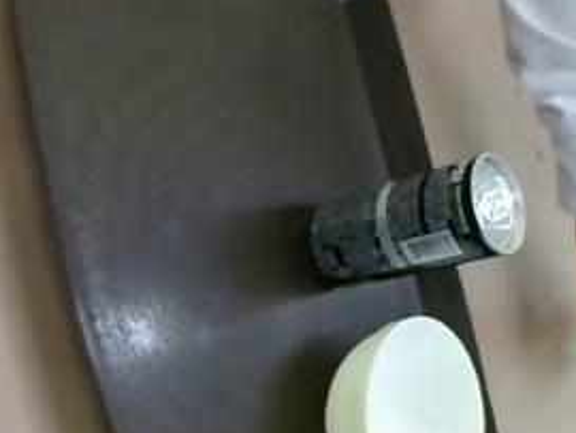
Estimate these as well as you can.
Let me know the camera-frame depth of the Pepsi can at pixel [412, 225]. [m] About 0.380m.
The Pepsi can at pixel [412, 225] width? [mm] Maybe 46mm.
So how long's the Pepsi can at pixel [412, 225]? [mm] I'd say 118mm.
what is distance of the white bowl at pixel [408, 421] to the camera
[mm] The white bowl at pixel [408, 421] sits about 401mm away.
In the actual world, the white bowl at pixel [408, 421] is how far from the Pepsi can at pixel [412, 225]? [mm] Close to 104mm.
